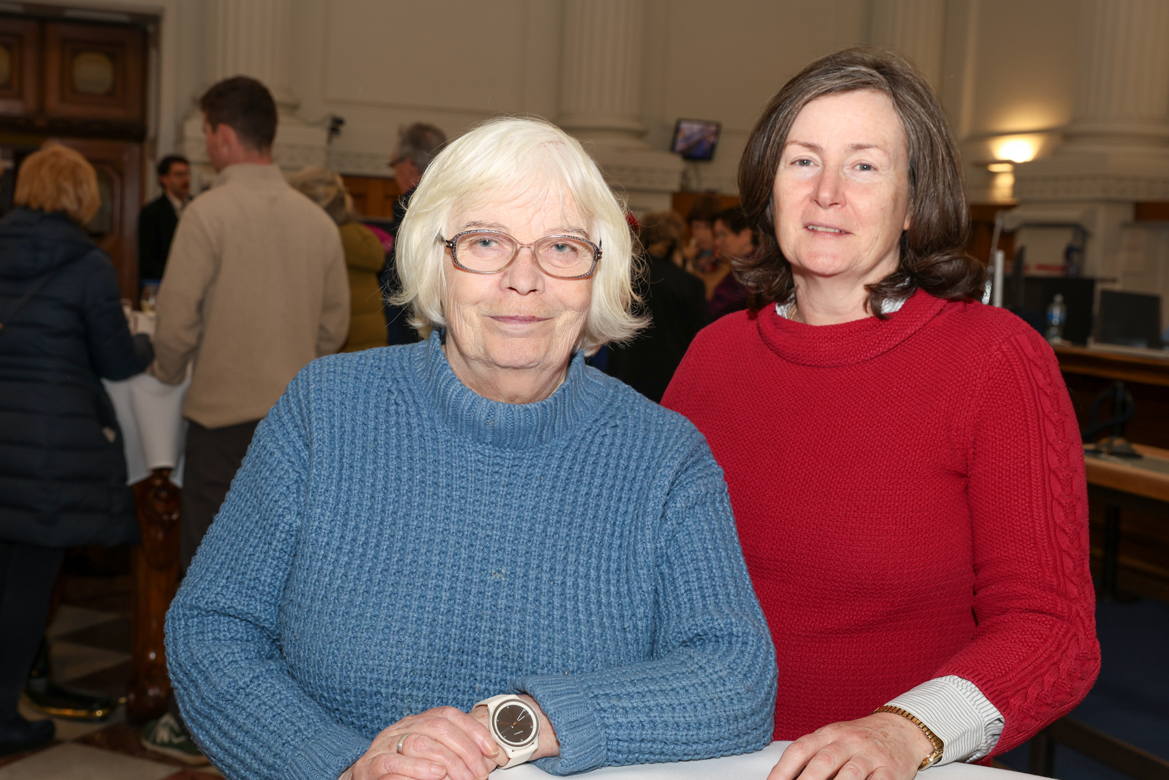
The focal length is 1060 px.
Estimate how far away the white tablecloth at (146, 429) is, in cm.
339.1
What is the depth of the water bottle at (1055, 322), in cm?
695.7
